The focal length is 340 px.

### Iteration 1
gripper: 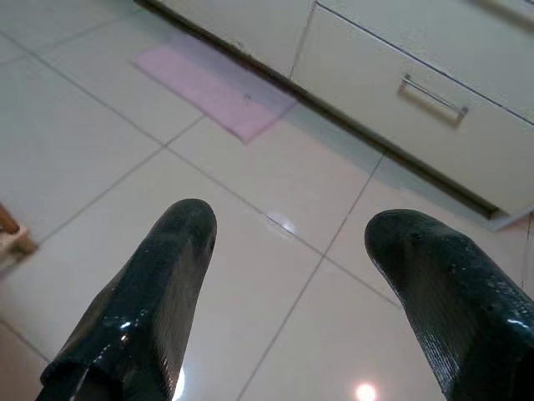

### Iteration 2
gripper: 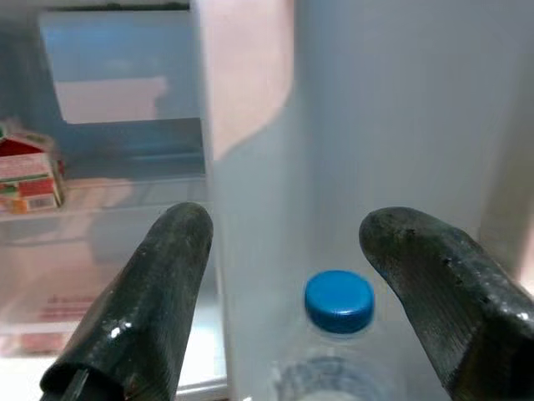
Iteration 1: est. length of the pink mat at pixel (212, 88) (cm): 42
